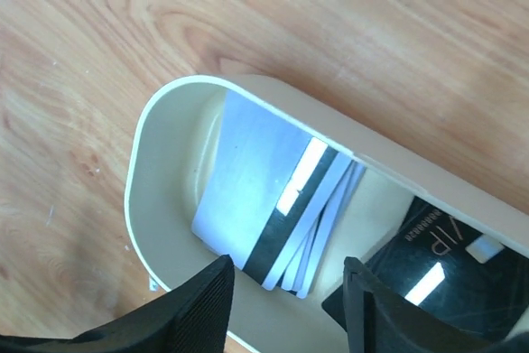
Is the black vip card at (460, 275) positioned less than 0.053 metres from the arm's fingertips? no
